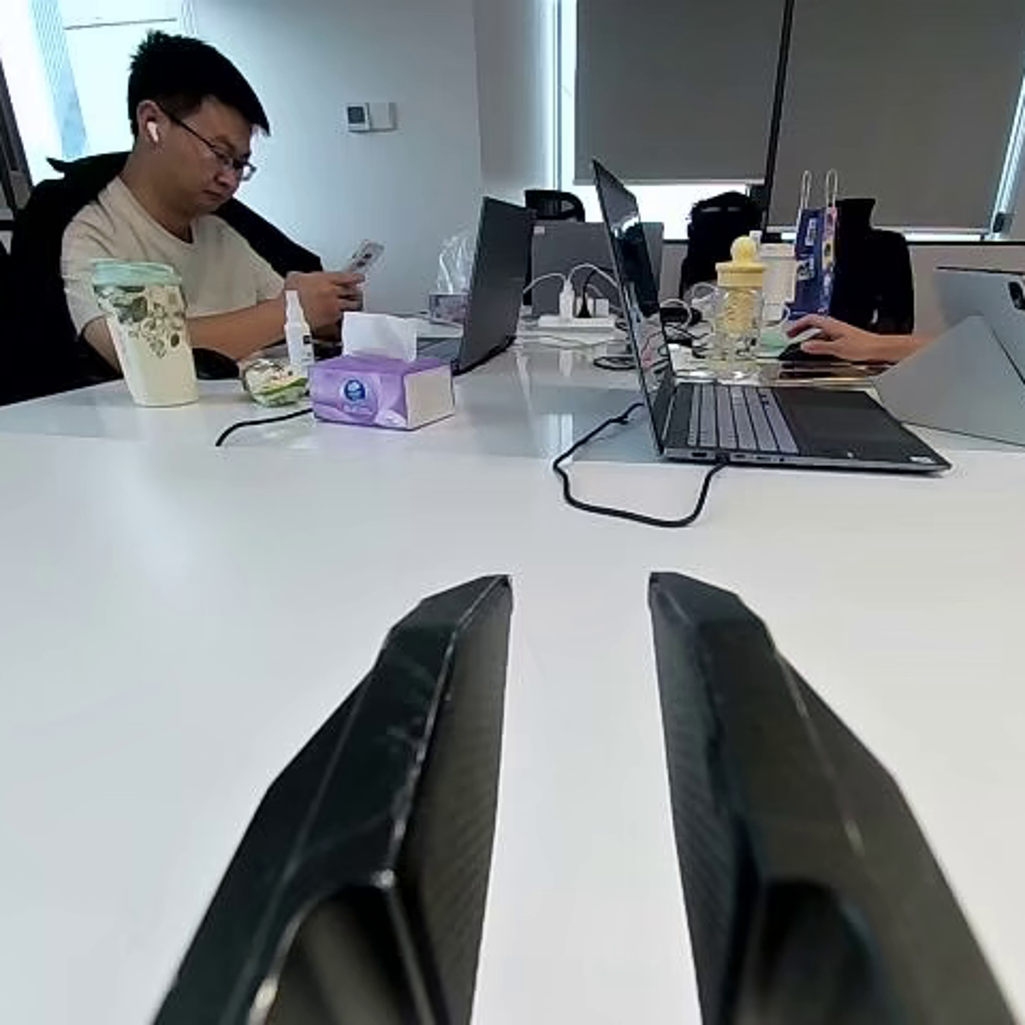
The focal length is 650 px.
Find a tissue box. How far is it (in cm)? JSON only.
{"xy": [357, 389], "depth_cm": 67.4}
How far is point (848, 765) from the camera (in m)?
0.06
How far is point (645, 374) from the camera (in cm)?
60.3
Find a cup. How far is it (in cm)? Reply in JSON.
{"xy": [137, 293], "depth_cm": 67.8}
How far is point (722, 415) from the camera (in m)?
0.69
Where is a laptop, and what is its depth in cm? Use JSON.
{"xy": [707, 421], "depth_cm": 66.3}
